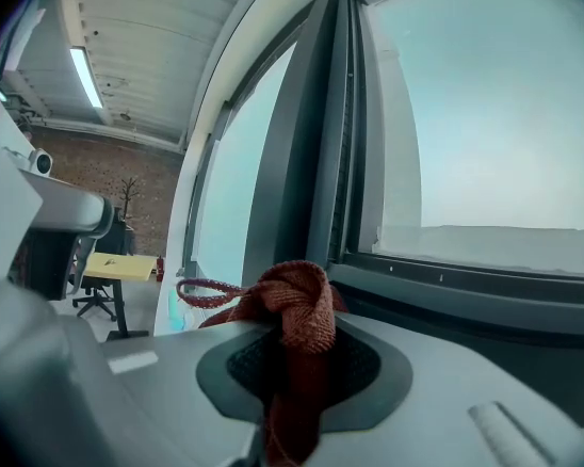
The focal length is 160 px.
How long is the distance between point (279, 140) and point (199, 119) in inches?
102.73

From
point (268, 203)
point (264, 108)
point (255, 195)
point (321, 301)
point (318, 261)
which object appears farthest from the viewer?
point (264, 108)

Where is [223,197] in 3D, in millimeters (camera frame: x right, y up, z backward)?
(-388, 199, -870)

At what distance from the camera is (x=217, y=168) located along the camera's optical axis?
48.11 inches

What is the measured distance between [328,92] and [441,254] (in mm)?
235

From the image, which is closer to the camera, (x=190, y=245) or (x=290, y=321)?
(x=290, y=321)

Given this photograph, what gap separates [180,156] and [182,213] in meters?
1.422

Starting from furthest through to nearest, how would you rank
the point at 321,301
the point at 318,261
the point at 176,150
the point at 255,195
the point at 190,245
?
the point at 176,150 > the point at 190,245 > the point at 255,195 > the point at 318,261 > the point at 321,301

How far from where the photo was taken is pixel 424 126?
0.463 ft

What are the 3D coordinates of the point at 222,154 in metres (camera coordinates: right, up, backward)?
(-0.583, 0.649, -1.210)

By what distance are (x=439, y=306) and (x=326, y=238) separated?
0.100 metres

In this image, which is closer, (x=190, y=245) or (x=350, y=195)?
(x=350, y=195)

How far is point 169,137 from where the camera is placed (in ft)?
8.263

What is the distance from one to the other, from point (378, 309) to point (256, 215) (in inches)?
6.49

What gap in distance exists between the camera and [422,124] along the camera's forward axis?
143 mm

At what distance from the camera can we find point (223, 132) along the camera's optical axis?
5.028 feet

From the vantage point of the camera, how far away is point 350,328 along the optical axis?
0.067 m

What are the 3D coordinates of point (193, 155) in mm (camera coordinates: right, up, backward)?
(-1542, 1198, -2176)

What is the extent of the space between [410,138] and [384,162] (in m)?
0.049

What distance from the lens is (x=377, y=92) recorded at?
0.182m

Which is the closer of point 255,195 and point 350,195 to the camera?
point 350,195

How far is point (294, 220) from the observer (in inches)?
6.33

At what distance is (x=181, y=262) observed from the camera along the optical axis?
223.6 centimetres
